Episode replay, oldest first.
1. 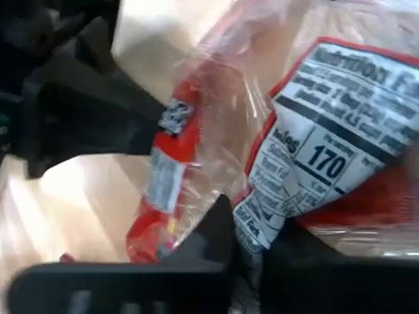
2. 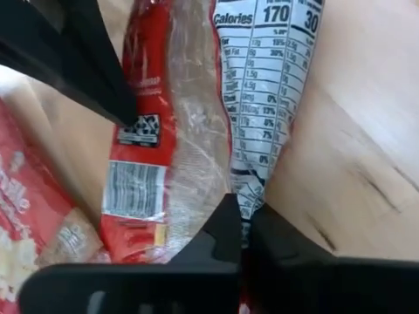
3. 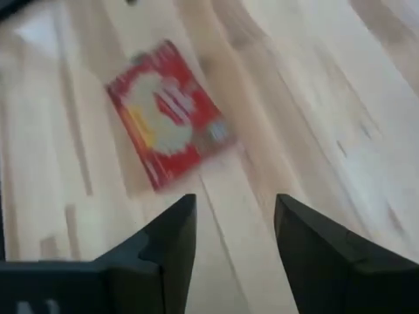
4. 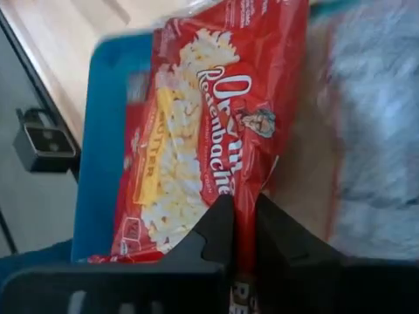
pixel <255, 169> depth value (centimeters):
9.5
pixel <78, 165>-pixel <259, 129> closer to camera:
pixel <259, 129>
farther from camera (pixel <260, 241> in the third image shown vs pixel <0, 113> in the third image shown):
pixel <0, 113> in the third image shown
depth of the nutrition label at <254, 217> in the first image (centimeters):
9.0
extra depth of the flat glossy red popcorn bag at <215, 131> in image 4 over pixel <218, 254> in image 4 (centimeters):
5.2
